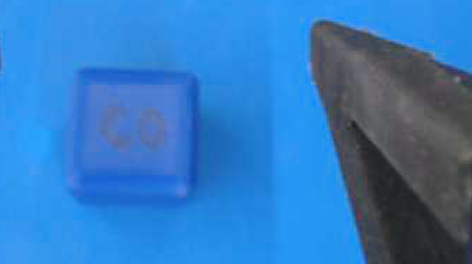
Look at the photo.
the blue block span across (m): 0.04
